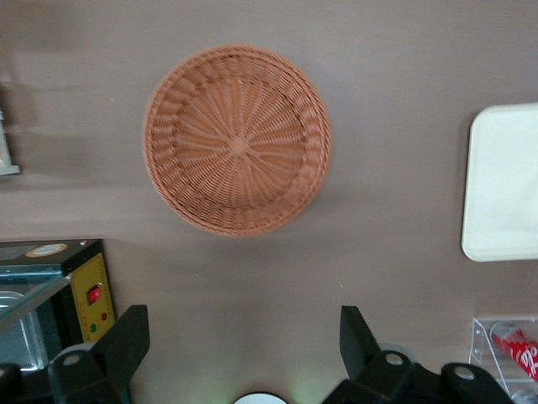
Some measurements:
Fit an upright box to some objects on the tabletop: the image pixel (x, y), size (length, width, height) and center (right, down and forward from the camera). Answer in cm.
- round wicker basket: [237, 140], [28.7, 28.2, 5.5], [-4.7, -9.3, 53.6] cm

